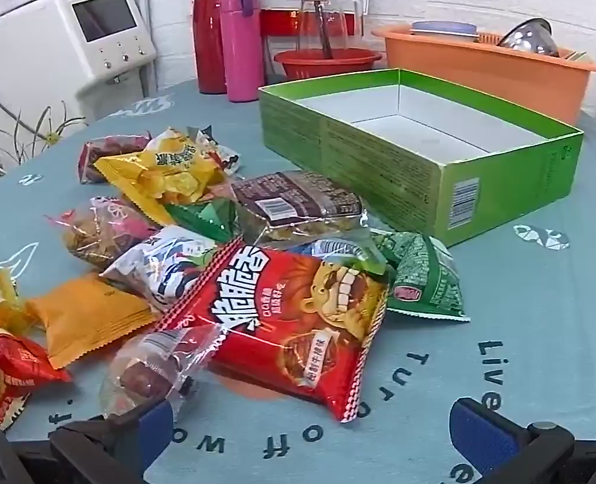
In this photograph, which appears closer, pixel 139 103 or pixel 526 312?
pixel 526 312

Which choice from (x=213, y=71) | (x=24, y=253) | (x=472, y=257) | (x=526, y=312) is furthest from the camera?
(x=213, y=71)

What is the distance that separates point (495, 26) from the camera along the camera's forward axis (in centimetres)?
67.1

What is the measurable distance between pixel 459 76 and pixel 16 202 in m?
0.581

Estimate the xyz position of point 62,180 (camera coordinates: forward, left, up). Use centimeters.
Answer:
(49.4, 29.7, 8.5)

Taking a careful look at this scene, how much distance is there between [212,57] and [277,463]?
2.435 feet

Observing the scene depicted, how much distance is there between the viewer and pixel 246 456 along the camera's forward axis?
0.599 ft

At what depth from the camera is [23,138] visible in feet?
2.905

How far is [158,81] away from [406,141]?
726mm

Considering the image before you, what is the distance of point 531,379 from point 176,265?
215mm

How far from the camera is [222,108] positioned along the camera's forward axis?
688 millimetres

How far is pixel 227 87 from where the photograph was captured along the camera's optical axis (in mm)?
705

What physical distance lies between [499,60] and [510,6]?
284 mm

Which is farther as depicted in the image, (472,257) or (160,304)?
(472,257)

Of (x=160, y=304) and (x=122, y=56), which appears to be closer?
(x=160, y=304)

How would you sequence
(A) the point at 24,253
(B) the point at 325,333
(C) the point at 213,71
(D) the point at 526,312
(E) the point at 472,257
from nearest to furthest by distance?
(B) the point at 325,333 → (D) the point at 526,312 → (E) the point at 472,257 → (A) the point at 24,253 → (C) the point at 213,71

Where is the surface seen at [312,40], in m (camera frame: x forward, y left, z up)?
(0.747, -0.024, 0.372)

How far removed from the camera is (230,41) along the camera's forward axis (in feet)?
2.134

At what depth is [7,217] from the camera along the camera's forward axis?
42.4cm

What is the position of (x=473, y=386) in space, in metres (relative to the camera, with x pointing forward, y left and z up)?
(0.205, -0.091, -0.074)

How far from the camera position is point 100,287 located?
25.8 centimetres

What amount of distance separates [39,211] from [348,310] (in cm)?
37.8

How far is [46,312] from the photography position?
23.5 cm
